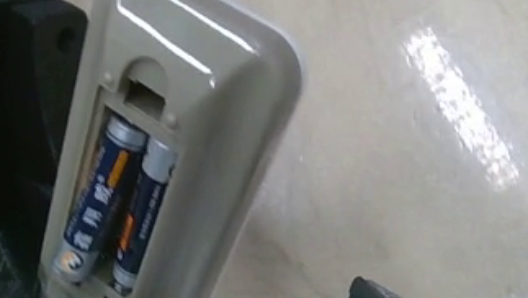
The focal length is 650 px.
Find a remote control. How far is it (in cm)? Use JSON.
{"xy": [178, 141], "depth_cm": 12.8}
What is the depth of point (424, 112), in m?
0.307
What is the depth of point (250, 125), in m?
0.122
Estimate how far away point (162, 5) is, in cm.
12.3
